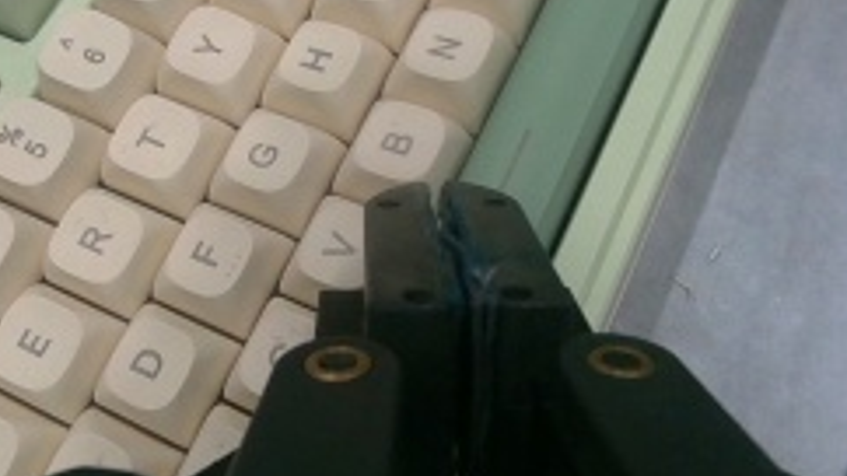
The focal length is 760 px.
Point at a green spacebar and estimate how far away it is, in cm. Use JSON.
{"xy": [540, 134], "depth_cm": 11.7}
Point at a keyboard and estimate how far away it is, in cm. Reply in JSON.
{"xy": [190, 57], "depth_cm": 12.8}
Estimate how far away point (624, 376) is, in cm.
7.5
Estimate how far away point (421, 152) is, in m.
0.118
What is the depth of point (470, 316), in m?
0.085
